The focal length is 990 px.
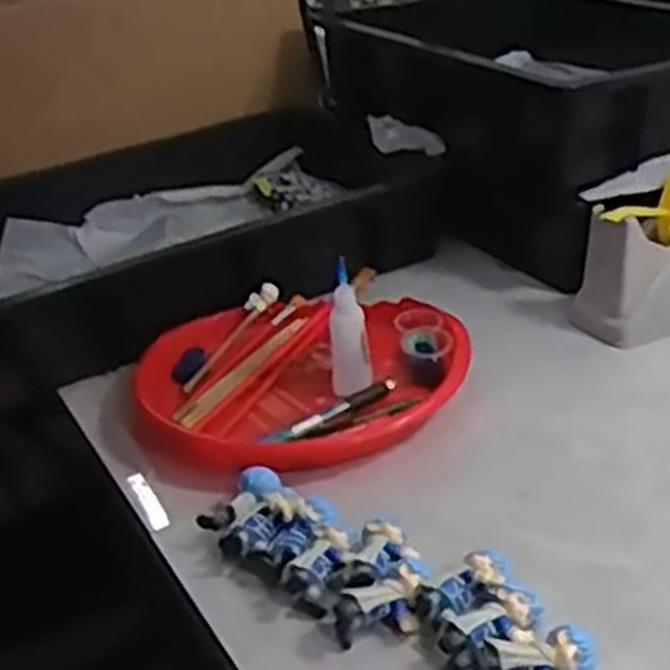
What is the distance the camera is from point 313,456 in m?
0.677

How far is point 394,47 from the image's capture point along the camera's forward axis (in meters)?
1.032

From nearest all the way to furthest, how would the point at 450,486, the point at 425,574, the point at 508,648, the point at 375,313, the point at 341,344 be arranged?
1. the point at 508,648
2. the point at 425,574
3. the point at 450,486
4. the point at 341,344
5. the point at 375,313

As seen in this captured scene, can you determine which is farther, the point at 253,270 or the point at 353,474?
the point at 253,270

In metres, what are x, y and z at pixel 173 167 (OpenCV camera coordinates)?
(-0.172, -0.177, 1.086)

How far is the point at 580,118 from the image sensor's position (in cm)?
82.0

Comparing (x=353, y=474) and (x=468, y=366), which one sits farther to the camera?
(x=468, y=366)

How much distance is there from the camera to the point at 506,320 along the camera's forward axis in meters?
0.817

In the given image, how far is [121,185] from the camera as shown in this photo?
107.5cm

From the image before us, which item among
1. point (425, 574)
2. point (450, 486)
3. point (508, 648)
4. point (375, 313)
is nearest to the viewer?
point (508, 648)

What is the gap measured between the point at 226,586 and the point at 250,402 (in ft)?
0.633

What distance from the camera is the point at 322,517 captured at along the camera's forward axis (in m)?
0.598

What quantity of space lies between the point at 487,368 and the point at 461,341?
2.9 cm

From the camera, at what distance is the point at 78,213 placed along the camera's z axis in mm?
1064

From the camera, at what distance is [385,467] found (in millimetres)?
666

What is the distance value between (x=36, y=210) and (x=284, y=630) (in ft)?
2.122

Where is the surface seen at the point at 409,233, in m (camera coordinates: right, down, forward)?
(0.072, -0.094, 0.950)

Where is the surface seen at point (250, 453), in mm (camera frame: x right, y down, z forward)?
(-58, 82, 674)

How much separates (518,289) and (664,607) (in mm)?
408

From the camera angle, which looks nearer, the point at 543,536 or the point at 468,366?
the point at 543,536

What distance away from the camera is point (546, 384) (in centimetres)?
72.9

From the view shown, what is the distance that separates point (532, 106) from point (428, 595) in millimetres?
476

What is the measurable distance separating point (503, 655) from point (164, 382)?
401 mm
